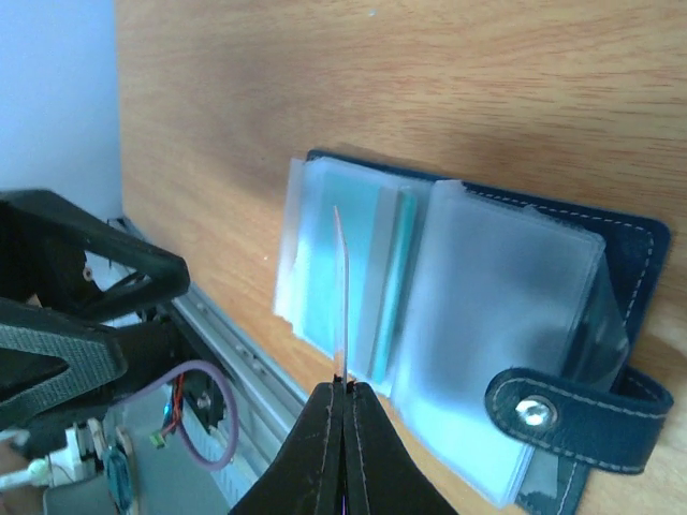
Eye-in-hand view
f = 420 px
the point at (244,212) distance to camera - 29 cm
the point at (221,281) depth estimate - 33 cm
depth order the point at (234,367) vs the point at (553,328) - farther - the point at (234,367)
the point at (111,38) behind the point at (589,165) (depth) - 43 cm
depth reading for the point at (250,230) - 28 cm
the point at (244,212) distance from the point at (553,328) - 21 cm
